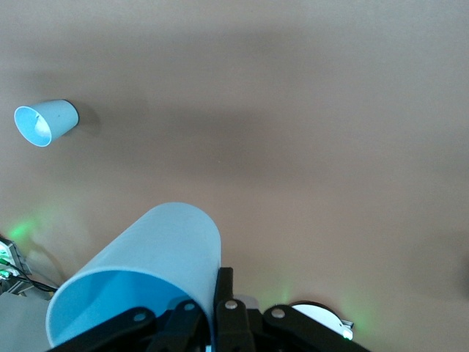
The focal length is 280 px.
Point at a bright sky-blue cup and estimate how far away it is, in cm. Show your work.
Location: (45, 121)
Endpoints: (43, 102), (51, 142)
Size in the image = √((51 - 43)² + (142 - 102)²) = 41 px
Actual size ≈ 7.2 cm
Depth = focal length × actual size / size in the image = 280 × 7.2 / 41 = 49.2 cm
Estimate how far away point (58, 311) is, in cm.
12.5
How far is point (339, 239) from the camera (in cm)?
55.1
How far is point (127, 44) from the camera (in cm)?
46.8
